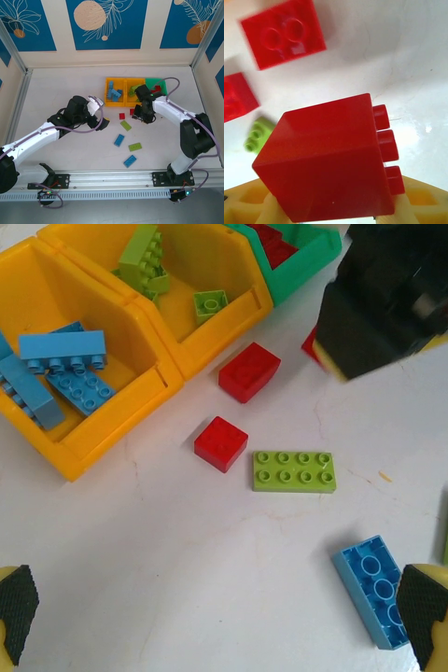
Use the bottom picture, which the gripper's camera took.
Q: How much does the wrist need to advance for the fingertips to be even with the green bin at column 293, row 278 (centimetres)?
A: 32.3
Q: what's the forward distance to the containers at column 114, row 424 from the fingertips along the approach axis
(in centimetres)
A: 18.6
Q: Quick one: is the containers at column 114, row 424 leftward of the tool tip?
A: yes
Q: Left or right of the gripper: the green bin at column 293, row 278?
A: right
